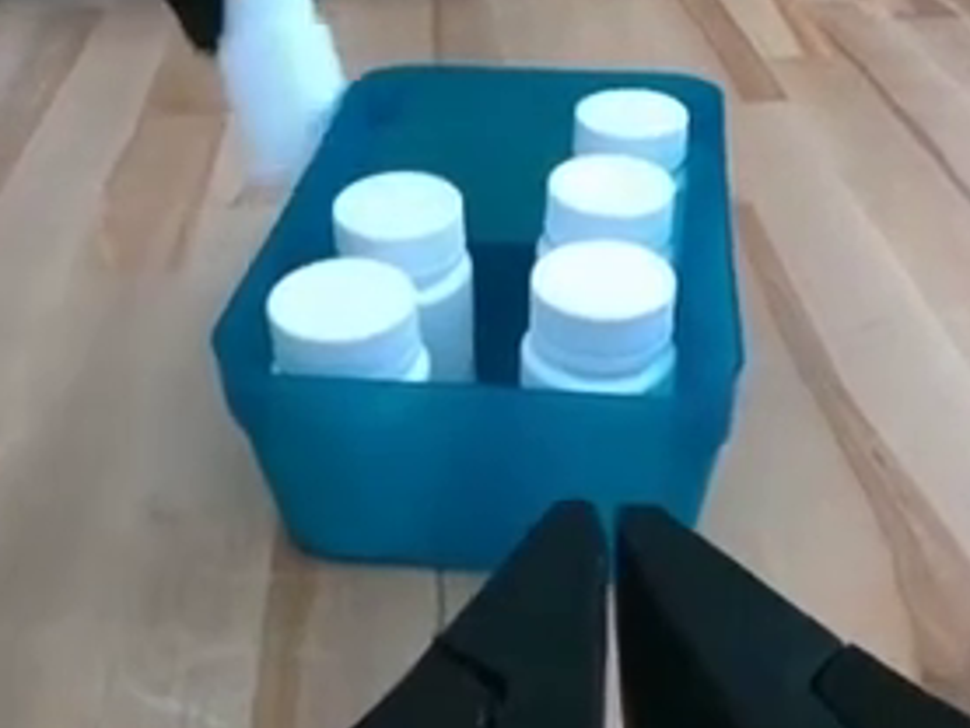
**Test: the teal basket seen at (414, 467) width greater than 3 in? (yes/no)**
yes

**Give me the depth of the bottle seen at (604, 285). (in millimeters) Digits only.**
277

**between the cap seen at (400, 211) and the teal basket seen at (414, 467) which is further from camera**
cap

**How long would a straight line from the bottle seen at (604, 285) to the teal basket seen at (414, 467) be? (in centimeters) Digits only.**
6.3

